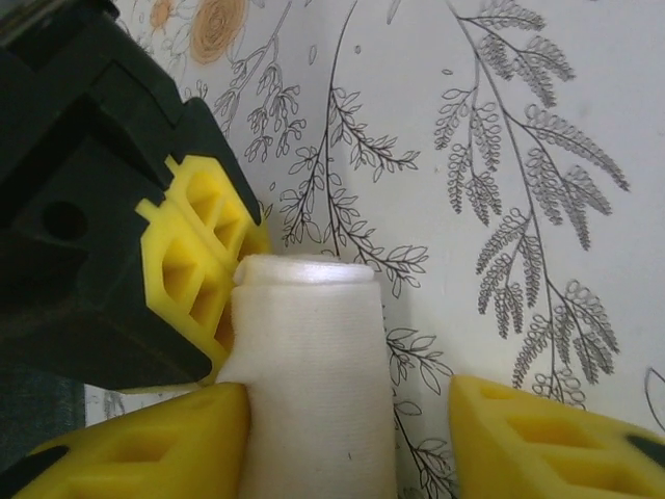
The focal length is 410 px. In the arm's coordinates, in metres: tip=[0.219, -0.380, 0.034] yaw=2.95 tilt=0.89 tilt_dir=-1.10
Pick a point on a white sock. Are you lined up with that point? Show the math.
White sock: pixel (313, 375)
Where the gripper would land, going straight down: (343, 398)
Offset right in the picture: about -0.002 m
Offset up in the picture: about 0.006 m
Picture right, in the arm's axes = (cos(yaw), sin(yaw)) = (cos(2.95), sin(2.95)) = (-0.982, 0.190)
Picture up, in the arm's axes = (-sin(yaw), cos(yaw)) = (-0.190, -0.982)
Move = offset right * picture right + offset up * picture up = -0.002 * (-0.982, 0.190) + 0.006 * (-0.190, -0.982) = (0.001, -0.006) m
Target = tip + move = (0.219, -0.380) + (0.001, -0.006) = (0.220, -0.386) m
Distance to move = sqrt(0.001^2 + (-0.006)^2) = 0.006 m
Lined up (within 0.02 m)? 0.006 < 0.02, so yes
